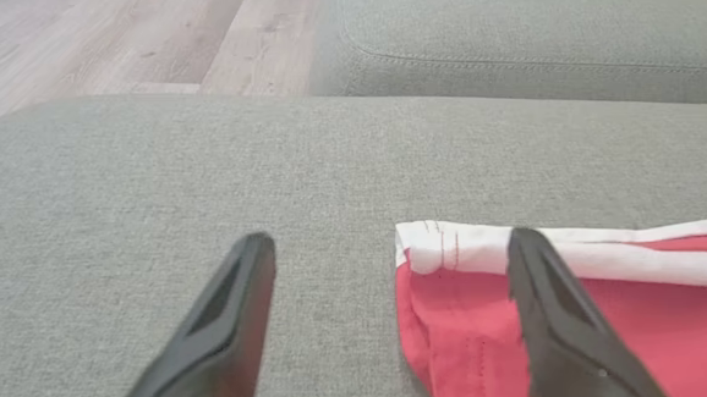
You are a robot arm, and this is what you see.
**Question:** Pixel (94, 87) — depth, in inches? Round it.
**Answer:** From the viewpoint of this photo, pixel (94, 87) is 48 in away.

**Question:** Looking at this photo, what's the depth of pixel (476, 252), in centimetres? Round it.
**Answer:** From where the picture was taken, pixel (476, 252) is about 22 cm away.

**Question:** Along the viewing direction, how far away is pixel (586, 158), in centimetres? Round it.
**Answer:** Looking through the camera, pixel (586, 158) is about 33 cm away.

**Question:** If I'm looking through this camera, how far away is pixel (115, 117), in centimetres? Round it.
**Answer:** The z-distance from the camera to pixel (115, 117) is 39 cm.

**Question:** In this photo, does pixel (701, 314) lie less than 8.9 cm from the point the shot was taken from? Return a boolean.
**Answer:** false

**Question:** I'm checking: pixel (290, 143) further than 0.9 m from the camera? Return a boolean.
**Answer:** false

